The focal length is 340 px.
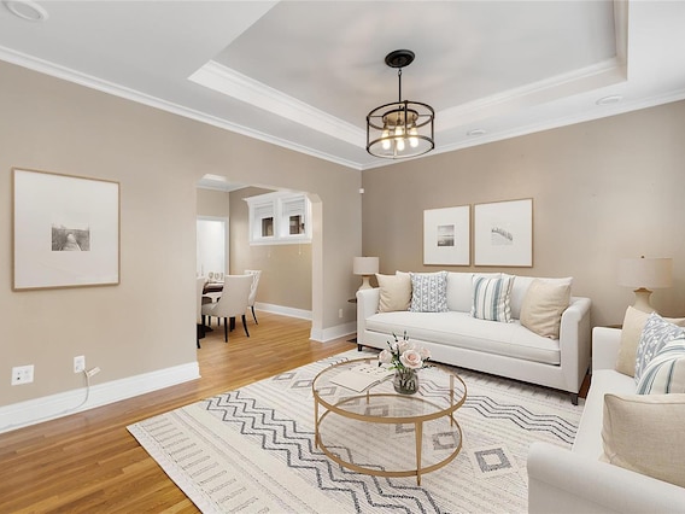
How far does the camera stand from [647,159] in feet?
10.9

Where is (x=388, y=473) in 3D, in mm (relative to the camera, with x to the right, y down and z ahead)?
(245, 1159, 1843)

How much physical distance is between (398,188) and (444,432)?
3489 mm

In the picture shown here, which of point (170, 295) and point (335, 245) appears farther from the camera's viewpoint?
point (335, 245)

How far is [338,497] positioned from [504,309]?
262cm

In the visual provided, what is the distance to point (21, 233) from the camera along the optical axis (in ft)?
7.76

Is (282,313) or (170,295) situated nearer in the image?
(170,295)

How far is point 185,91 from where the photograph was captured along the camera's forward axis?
2.92m

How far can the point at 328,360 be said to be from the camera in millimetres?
3914

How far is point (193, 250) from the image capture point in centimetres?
338

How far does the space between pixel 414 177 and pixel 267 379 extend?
10.9 feet

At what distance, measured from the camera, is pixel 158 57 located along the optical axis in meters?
2.44

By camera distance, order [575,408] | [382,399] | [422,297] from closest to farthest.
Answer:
[382,399]
[575,408]
[422,297]

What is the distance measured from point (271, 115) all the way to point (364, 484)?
3226 mm

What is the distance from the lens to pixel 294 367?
3665 millimetres

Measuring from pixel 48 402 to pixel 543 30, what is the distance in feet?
15.1

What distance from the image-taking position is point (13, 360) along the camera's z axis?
2339mm

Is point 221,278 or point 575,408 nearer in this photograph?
point 575,408

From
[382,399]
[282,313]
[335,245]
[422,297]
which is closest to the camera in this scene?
[382,399]

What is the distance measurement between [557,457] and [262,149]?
3862mm

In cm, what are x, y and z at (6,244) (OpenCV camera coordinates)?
(-239, -9, 232)

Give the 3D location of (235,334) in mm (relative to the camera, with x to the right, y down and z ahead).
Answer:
(-1610, 1167, 5054)

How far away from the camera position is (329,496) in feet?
5.67
